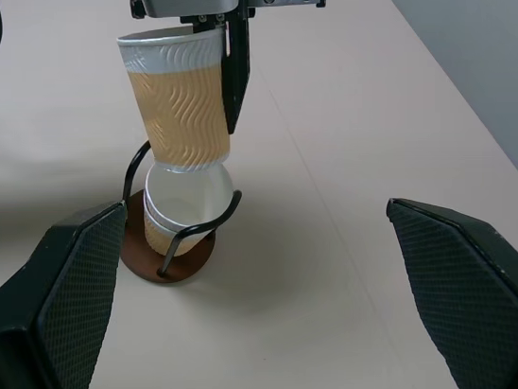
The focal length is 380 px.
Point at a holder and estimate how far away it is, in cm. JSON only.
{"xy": [138, 256], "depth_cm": 36.4}
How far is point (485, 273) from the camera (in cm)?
6.7
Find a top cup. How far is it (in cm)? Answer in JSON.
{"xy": [173, 63], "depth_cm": 21.2}
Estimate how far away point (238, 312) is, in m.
0.374
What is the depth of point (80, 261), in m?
0.072
